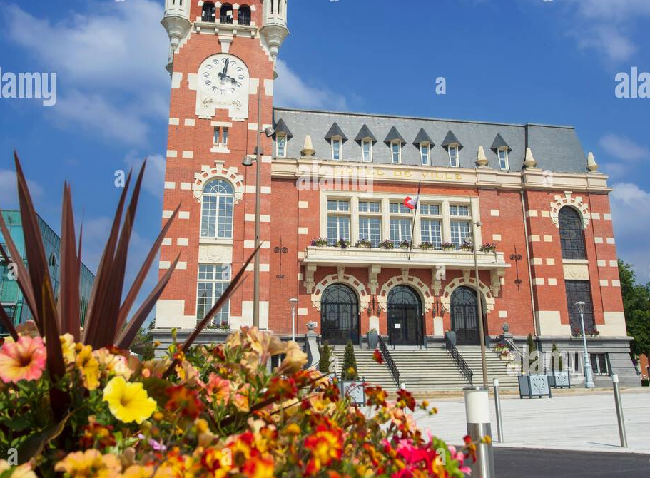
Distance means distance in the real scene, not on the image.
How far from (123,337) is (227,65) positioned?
31.1 m

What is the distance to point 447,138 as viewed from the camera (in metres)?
35.9

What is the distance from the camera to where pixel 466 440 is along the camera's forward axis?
86.5 inches

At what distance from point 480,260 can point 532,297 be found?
4083 mm

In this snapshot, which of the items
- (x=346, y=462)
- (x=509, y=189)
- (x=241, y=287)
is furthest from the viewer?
(x=509, y=189)

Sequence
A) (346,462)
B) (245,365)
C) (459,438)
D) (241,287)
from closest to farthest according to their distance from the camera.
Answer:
1. (346,462)
2. (245,365)
3. (459,438)
4. (241,287)

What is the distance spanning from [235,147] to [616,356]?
24659 millimetres

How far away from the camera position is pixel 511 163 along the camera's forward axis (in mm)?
36482

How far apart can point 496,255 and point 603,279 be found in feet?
22.9

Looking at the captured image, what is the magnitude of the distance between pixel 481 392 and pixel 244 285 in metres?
26.6

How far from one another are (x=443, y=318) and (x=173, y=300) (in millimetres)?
14604

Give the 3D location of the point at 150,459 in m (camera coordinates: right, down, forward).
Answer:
(-0.48, 0.61, 1.61)

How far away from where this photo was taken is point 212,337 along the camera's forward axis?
28.6m

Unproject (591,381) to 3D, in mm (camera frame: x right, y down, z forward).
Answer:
(14336, 7618, 30788)

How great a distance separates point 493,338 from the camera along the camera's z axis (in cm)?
3203

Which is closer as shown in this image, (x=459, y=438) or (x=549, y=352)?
(x=459, y=438)

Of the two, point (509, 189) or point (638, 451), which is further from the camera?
point (509, 189)

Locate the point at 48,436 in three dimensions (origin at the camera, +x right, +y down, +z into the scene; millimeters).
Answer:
(-808, 578, 1715)

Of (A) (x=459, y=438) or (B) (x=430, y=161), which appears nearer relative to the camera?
(A) (x=459, y=438)

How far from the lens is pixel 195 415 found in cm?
166

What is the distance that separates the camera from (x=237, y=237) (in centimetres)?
2983

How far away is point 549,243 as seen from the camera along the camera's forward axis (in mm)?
33792

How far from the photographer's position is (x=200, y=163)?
30228mm
